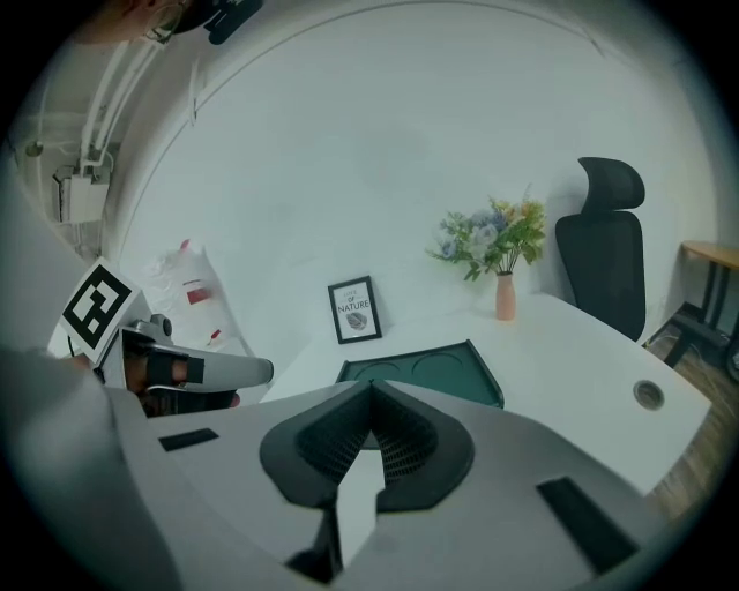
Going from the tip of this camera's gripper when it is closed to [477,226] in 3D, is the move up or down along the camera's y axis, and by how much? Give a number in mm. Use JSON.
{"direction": "up", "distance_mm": 207}

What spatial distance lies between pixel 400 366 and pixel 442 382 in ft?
0.267

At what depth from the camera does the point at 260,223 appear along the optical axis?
55.9cm

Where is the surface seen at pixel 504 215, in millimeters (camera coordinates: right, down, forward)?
(270, -162, 284)

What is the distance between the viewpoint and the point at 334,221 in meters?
0.520

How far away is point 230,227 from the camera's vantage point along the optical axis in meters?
0.583

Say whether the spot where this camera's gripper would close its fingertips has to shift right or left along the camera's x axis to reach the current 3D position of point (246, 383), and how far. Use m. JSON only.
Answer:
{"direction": "left", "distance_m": 0.093}

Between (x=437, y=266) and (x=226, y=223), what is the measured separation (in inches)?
32.85

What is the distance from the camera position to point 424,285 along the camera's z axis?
1.749ft

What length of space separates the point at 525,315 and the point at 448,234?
1.051 feet

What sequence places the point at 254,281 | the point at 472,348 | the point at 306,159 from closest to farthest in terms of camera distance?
the point at 472,348
the point at 306,159
the point at 254,281

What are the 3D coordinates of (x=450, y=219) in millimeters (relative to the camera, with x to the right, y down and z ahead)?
(200, -188, 394)

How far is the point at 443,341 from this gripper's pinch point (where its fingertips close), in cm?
38.0

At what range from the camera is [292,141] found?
17.76 inches

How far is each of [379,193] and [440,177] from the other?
18.6 centimetres

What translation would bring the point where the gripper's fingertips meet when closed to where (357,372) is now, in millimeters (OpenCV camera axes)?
(-17, 89, 199)

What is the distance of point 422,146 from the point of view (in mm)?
409

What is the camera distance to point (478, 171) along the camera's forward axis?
1.319 ft

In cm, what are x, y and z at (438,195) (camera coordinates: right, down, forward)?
(19.6, -28.9, 44.8)

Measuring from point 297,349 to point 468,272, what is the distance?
2.334ft

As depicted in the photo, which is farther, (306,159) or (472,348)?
(306,159)

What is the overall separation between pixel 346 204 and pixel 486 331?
0.537 m

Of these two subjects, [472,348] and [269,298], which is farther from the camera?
[269,298]

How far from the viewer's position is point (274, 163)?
0.483m

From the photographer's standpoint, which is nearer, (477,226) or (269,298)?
(477,226)

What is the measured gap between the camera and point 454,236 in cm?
38.4

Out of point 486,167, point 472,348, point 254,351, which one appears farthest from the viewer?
point 254,351
